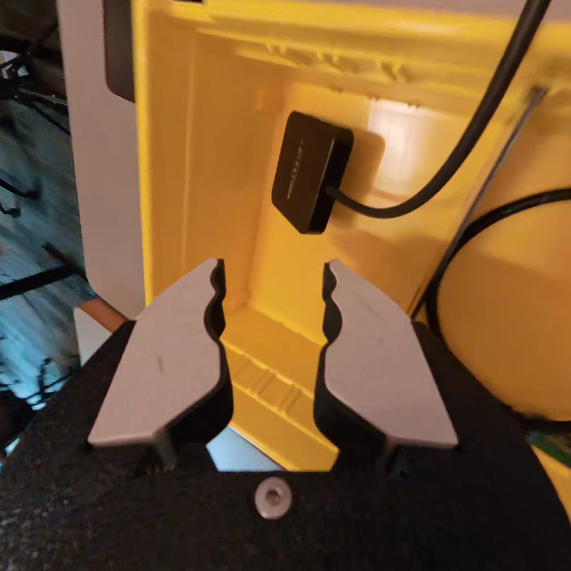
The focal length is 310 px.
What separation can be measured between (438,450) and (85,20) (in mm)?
387

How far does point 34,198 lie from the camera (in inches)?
72.84

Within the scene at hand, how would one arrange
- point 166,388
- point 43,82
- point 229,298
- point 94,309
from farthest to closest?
1. point 43,82
2. point 94,309
3. point 229,298
4. point 166,388

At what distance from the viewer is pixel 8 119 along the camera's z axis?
5.406 feet

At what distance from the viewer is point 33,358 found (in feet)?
10.520

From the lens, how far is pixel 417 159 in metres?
0.178

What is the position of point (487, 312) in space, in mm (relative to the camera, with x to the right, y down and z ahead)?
(122, 16, 189)

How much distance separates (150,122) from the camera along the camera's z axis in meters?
0.140

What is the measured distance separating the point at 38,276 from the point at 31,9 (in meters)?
1.344

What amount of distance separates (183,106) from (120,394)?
139 millimetres

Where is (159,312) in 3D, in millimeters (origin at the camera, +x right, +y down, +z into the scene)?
(-39, 8, 93)

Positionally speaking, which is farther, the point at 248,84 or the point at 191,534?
the point at 248,84

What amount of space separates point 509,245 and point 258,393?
0.179 metres

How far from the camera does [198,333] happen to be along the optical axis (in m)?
0.085

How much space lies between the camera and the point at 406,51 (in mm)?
95

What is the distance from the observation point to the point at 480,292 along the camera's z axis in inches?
7.36

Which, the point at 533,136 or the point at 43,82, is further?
the point at 43,82

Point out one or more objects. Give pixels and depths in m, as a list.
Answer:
- switch (312, 170): 0.171 m
